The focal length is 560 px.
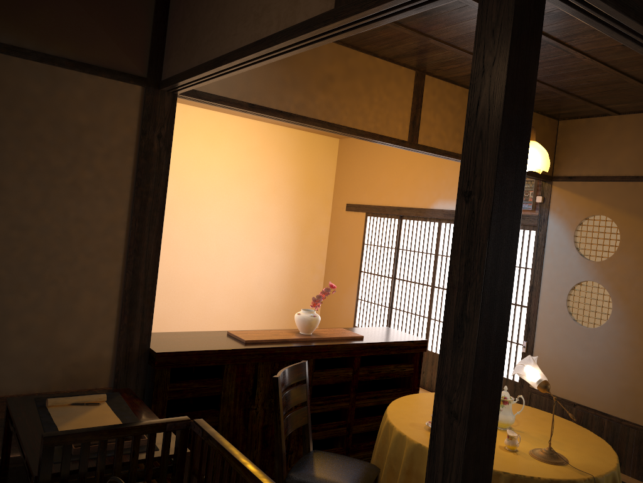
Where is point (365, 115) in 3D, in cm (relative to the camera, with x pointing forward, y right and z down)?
(402, 32, -79)

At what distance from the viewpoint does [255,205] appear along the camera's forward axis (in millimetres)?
7547

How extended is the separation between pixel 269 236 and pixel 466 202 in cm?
651

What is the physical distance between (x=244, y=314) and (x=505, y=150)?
21.8 ft

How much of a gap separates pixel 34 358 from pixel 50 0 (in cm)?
183

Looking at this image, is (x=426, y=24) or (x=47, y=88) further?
(x=426, y=24)

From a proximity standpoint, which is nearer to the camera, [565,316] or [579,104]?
[579,104]

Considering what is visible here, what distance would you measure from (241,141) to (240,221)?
3.47 ft

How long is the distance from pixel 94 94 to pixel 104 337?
132cm

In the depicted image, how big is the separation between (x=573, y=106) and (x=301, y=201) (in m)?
4.05

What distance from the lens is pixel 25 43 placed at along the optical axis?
109 inches

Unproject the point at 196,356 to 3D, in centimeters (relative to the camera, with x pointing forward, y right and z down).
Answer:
(327, -74, 77)

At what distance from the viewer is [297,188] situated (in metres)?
7.92

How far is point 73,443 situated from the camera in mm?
2026

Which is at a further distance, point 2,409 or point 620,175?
point 620,175

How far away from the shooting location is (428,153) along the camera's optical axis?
4426 mm

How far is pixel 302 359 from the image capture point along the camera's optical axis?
371cm

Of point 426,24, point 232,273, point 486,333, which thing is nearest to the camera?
point 486,333

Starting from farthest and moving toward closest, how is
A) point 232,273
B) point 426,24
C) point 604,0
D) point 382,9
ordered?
point 232,273 > point 426,24 > point 382,9 > point 604,0

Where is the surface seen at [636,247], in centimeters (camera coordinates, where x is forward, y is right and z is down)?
(471, 266, 19)

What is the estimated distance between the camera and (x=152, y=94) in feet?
10.2

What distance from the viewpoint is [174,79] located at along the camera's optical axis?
295 cm

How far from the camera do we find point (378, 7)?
162 centimetres
